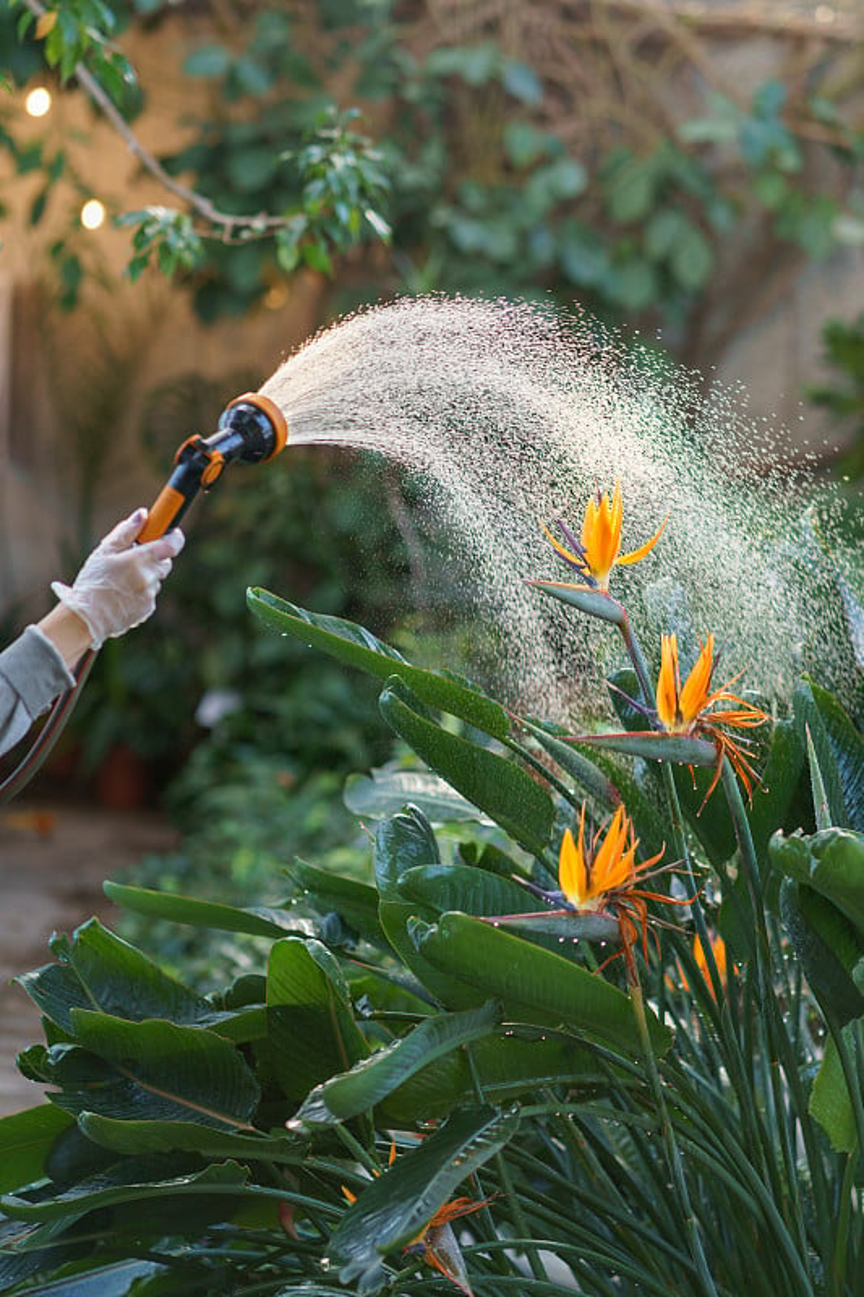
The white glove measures 9cm across.
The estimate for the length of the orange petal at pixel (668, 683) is 8cm.
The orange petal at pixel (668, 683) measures 2cm across.
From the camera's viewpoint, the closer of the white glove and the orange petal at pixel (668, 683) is the orange petal.
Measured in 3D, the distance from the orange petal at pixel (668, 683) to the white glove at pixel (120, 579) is 67cm.
